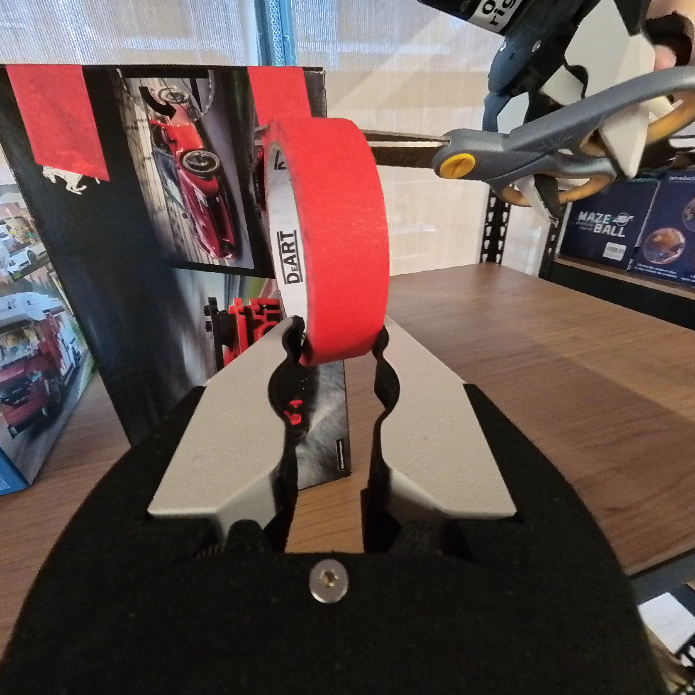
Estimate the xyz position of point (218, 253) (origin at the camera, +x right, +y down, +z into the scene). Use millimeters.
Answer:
(-68, -49, 172)

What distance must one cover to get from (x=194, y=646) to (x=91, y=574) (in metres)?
0.024

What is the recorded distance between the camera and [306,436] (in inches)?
9.46

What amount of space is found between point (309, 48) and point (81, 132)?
54.6 cm

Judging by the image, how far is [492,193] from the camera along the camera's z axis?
729 millimetres

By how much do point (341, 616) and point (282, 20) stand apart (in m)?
0.704

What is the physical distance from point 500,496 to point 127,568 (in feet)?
0.223

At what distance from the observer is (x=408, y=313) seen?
1.847ft

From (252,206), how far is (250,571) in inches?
6.40

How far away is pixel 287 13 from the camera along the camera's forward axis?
498 mm

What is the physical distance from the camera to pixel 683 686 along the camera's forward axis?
1.727 feet

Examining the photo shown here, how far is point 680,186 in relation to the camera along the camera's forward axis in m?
0.589

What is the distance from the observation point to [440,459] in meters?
0.073

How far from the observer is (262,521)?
74mm

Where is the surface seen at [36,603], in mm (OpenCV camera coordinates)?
(-48, 39, 50)

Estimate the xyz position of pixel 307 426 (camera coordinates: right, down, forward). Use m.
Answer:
(-0.029, 0.056, 0.237)

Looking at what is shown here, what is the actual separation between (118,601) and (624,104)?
0.717 ft

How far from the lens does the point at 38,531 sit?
0.239 m
